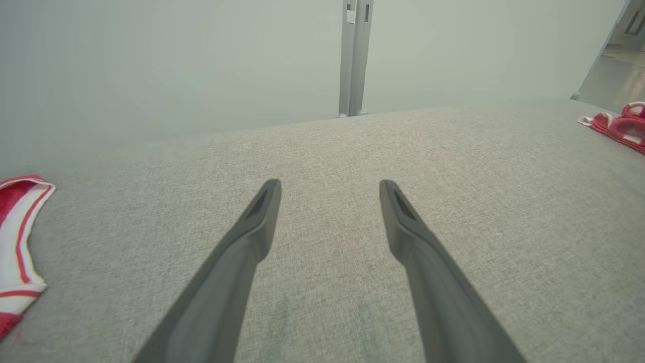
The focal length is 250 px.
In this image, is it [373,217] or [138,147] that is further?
[138,147]

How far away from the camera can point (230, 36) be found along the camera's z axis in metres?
0.506

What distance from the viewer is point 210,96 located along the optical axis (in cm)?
56.1

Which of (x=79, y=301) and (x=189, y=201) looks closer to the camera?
(x=79, y=301)

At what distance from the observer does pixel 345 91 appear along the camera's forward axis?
2.197 feet

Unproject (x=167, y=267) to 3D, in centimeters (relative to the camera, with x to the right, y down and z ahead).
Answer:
(-10.5, 6.4, 16.3)

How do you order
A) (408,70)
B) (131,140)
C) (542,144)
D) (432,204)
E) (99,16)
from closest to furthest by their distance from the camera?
(432,204) < (542,144) < (99,16) < (131,140) < (408,70)

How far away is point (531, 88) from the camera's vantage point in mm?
856

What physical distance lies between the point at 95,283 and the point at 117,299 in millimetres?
25

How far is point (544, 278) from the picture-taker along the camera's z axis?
6.21 inches

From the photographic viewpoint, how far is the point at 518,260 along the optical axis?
16.8 cm

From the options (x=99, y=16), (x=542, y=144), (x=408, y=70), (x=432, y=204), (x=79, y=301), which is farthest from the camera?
(x=408, y=70)

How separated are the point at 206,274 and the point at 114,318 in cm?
13.3

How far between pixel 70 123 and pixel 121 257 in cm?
54.9

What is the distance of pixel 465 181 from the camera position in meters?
0.237

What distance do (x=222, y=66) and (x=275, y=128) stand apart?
0.291m

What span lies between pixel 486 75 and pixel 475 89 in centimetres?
5.0

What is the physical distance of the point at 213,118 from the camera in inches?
23.27

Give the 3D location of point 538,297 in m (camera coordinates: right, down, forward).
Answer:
(0.137, 0.079, 0.149)

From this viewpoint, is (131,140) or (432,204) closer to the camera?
(432,204)

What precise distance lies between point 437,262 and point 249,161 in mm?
231

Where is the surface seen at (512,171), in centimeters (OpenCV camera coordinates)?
(19.8, -0.2, 25.1)

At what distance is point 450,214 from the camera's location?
0.202m
